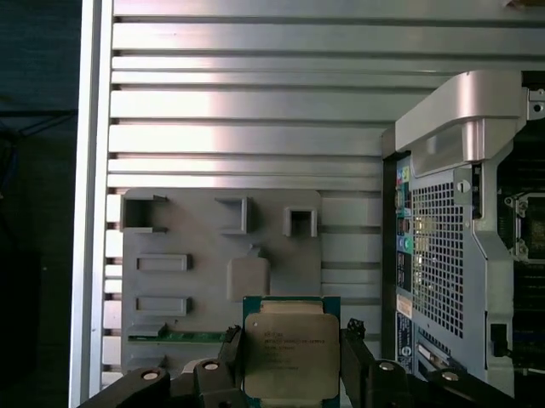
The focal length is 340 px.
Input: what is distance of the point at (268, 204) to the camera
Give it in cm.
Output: 37.2 cm.
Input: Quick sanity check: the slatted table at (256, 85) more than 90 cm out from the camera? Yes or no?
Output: No.
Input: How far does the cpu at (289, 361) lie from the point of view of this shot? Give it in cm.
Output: 15.1 cm.
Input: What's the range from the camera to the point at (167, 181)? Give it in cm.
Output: 38.1 cm.
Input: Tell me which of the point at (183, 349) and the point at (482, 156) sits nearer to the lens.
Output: The point at (482, 156).
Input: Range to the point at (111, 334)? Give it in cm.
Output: 37.7 cm.
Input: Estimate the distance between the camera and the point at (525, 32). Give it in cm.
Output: 37.9 cm.
